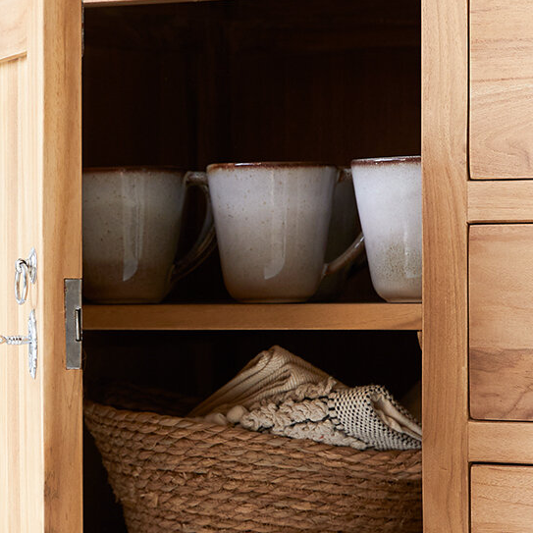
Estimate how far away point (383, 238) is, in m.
2.152
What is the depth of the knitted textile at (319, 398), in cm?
222.0
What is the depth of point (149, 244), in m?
2.232
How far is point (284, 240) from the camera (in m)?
2.212
